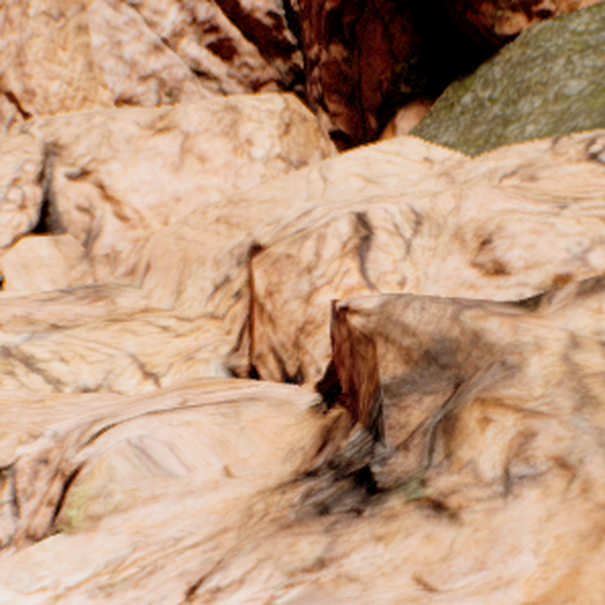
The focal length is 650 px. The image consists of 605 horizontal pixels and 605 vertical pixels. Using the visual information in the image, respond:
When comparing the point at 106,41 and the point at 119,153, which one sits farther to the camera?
the point at 106,41

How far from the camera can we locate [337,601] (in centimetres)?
575

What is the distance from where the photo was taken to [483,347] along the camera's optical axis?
9181mm

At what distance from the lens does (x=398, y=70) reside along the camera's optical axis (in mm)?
41476

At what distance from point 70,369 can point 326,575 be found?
37.4 feet

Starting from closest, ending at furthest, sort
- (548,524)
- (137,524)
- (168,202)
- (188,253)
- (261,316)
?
(548,524), (137,524), (261,316), (188,253), (168,202)

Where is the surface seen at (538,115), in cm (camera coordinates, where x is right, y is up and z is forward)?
(1018, 781, 2838)

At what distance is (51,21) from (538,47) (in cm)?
5077

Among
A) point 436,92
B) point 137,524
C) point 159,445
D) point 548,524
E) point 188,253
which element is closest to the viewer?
point 548,524

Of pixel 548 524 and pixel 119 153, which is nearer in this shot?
pixel 548 524

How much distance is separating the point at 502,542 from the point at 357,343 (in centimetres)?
524

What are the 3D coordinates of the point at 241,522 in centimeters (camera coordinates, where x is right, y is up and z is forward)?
(-84, -308, 894)

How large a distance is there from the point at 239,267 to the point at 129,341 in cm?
352

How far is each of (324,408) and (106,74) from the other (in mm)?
62775

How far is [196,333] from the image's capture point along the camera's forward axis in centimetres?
1777

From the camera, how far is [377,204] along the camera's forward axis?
1499 cm

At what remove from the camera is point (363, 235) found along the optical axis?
45.2 ft

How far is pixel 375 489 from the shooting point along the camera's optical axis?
786cm

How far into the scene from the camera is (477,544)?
585 cm

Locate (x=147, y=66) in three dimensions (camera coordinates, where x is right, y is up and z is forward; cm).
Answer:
(-1278, 1990, 6641)

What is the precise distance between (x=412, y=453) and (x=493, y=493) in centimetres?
177

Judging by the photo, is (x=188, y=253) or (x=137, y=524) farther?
(x=188, y=253)

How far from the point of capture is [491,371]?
818cm
